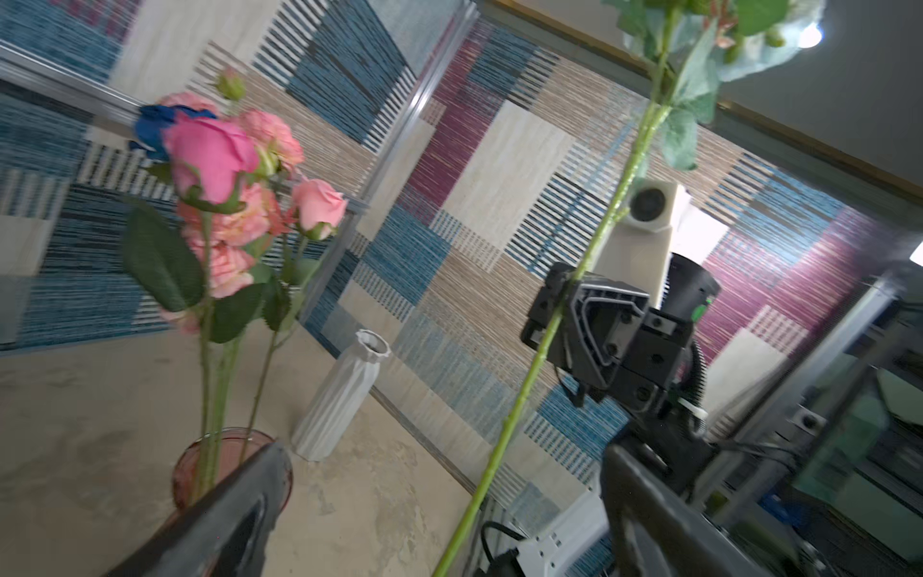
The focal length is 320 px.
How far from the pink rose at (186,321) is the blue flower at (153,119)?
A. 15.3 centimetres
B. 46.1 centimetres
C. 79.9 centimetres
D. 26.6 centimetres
A. 15.3 centimetres

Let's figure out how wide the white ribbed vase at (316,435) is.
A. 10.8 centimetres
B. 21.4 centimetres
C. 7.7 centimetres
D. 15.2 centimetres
C. 7.7 centimetres

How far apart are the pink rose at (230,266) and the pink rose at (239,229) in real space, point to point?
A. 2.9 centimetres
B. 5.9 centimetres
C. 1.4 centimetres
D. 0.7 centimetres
A. 2.9 centimetres

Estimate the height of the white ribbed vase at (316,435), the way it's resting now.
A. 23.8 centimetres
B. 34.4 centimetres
A. 23.8 centimetres

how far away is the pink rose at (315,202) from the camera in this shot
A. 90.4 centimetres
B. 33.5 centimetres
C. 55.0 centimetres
B. 33.5 centimetres

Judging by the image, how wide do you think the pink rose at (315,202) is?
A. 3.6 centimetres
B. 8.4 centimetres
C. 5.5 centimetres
C. 5.5 centimetres

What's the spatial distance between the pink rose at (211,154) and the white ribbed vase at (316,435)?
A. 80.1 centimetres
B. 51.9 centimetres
B. 51.9 centimetres

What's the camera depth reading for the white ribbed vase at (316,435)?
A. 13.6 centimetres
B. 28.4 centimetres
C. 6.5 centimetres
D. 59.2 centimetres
D. 59.2 centimetres

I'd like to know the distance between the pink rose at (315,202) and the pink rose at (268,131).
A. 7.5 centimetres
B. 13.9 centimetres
A. 7.5 centimetres

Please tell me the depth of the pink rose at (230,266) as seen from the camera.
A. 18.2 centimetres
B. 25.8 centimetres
B. 25.8 centimetres

